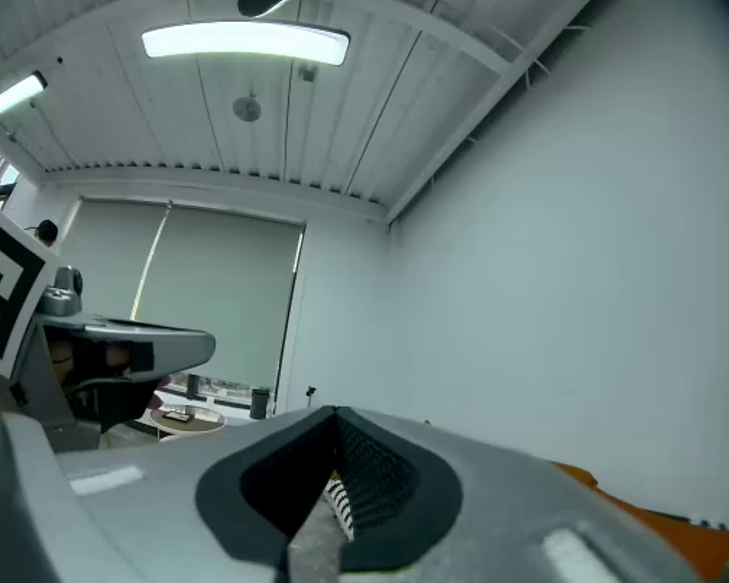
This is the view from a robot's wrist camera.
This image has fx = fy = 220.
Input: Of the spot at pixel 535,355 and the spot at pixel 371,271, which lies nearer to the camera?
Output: the spot at pixel 535,355
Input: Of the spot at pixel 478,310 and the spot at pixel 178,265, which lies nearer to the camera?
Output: the spot at pixel 478,310
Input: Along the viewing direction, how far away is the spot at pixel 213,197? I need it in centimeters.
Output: 196 centimeters
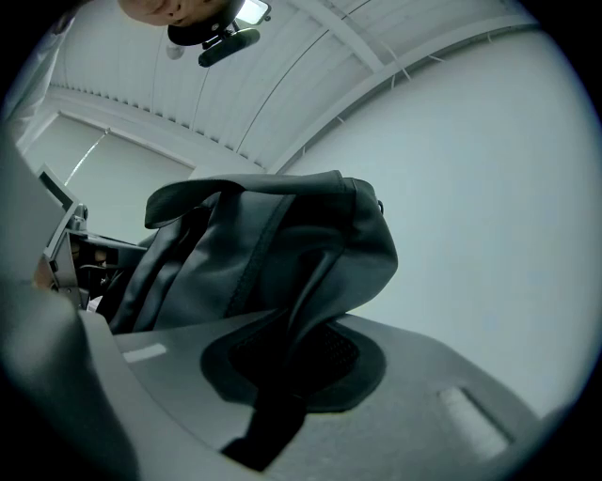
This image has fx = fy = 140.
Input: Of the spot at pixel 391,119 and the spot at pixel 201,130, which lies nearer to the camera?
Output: the spot at pixel 391,119
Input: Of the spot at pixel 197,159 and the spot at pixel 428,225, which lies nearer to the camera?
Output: the spot at pixel 428,225
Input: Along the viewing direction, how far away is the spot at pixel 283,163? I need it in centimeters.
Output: 161 centimeters
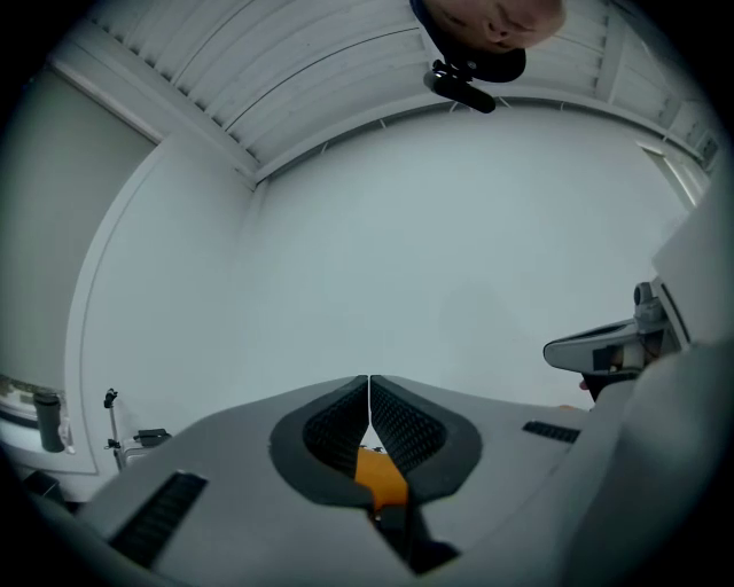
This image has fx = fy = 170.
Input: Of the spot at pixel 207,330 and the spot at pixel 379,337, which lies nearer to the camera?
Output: the spot at pixel 379,337
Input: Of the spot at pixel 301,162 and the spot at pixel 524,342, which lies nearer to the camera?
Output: the spot at pixel 524,342
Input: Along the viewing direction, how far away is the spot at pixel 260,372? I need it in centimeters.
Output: 84 centimeters
